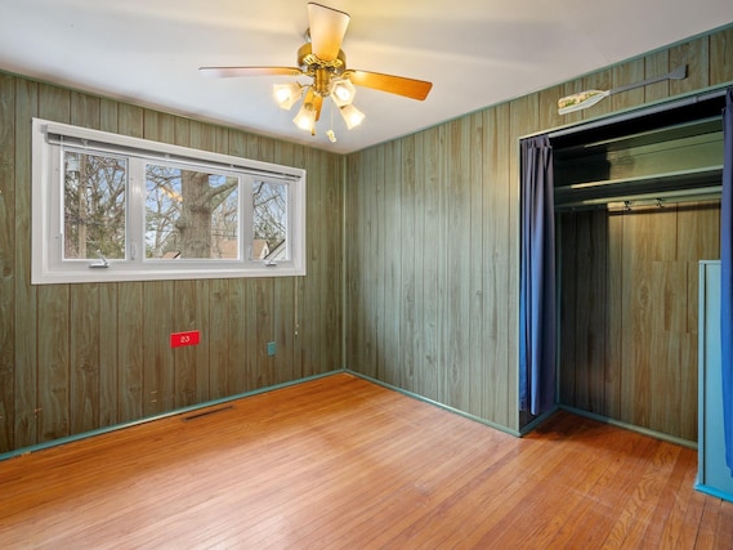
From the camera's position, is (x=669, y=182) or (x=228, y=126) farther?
(x=228, y=126)

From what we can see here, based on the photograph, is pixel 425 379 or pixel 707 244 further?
pixel 425 379

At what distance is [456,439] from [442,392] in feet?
1.87

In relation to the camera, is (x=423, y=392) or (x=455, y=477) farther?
(x=423, y=392)

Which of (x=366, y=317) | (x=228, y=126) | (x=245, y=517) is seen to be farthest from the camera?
(x=366, y=317)

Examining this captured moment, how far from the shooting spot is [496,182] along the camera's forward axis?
267 cm

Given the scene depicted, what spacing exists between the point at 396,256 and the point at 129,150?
228 centimetres

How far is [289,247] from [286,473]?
2.12 m

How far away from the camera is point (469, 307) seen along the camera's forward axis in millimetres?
2877

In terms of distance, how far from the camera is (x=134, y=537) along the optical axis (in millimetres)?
1664

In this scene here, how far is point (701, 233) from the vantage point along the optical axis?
2324mm

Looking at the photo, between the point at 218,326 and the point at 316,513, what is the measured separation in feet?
6.13

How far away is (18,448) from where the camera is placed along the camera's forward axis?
2.36 meters

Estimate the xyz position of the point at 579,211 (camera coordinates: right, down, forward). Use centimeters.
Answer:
(168, -50, 286)

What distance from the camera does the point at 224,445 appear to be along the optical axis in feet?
8.18

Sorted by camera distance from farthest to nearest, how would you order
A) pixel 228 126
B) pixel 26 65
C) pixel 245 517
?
pixel 228 126
pixel 26 65
pixel 245 517

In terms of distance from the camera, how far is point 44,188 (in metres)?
2.44

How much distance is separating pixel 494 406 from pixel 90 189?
331cm

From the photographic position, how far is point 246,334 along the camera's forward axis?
132 inches

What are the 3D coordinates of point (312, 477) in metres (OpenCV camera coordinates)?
(-0.31, 1.16, 2.11)

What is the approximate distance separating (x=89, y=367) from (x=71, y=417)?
0.34 m

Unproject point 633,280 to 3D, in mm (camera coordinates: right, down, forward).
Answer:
(1942, 38, 2631)

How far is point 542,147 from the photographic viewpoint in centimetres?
241
